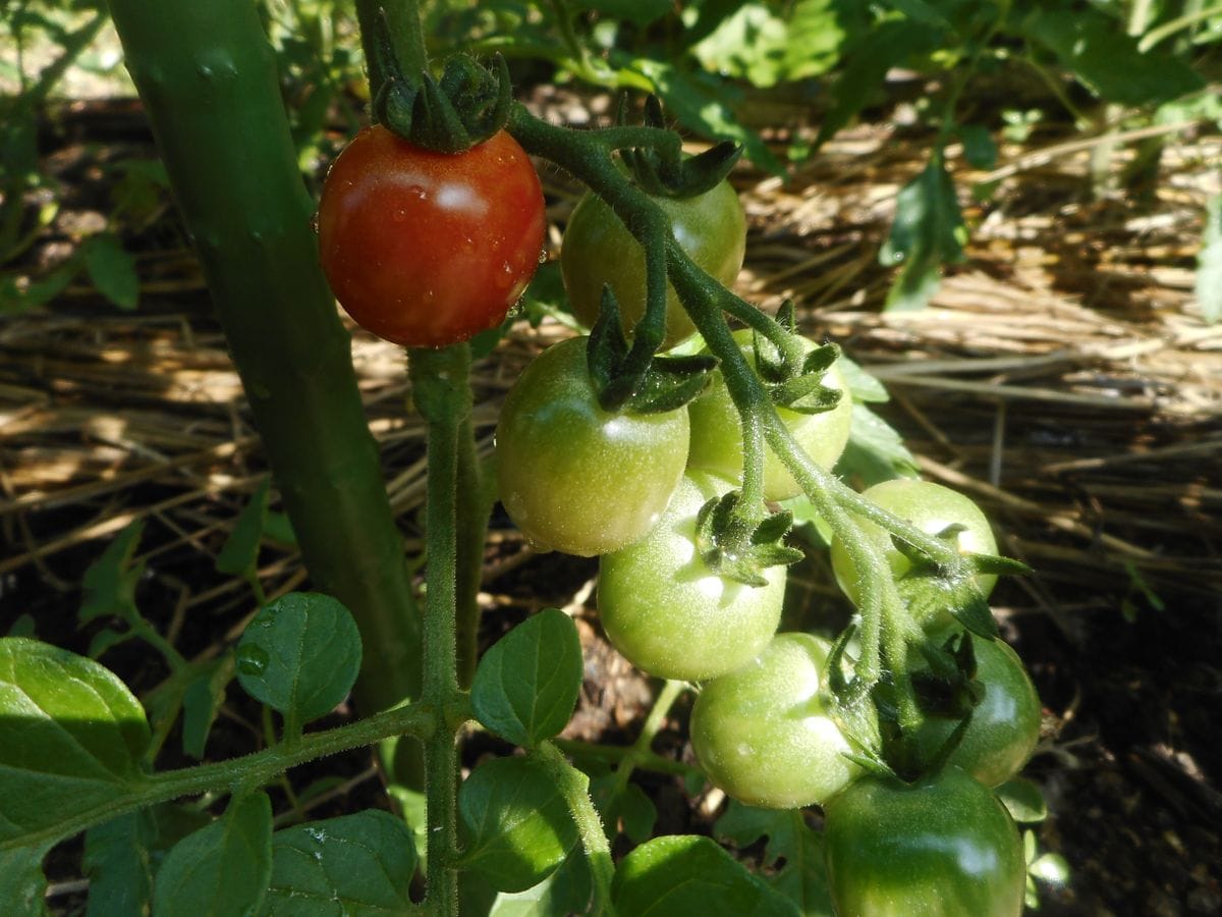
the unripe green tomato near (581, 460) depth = 17 cm
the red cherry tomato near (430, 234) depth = 16 cm
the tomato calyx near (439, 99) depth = 16 cm
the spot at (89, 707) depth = 16 cm
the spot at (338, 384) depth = 21 cm
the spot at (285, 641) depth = 17 cm
